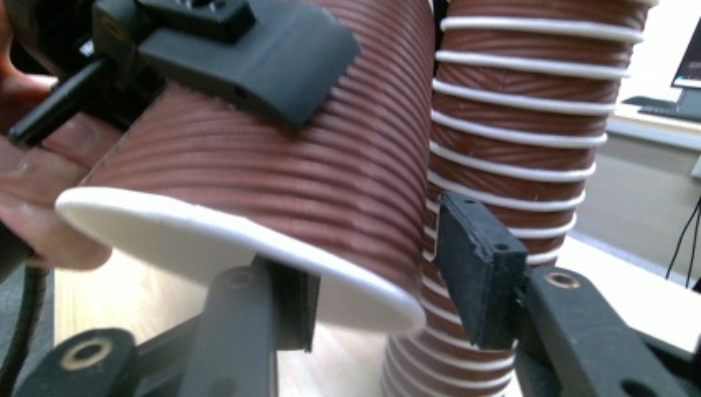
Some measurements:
- Between the cup wall @ (314, 166) and pixel (63, 364), which is at greater depth?
- Looks like the cup wall @ (314, 166).
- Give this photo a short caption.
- Ribbed brown paper cups by a black gripper
- From where this photo was taken, how far away is pixel (630, 133)?
- The depth is 1.272 metres.
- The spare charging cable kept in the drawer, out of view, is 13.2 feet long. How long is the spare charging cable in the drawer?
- 13.2 feet
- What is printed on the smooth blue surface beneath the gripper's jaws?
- The surface beneath the jaws isn't blue; it is a pale, wood-toned tabletop.
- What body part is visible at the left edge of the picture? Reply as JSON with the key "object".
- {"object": "hand"}
- which is nearer, pixel (591, 313) or pixel (498, 126)
- The closer one is pixel (591, 313).
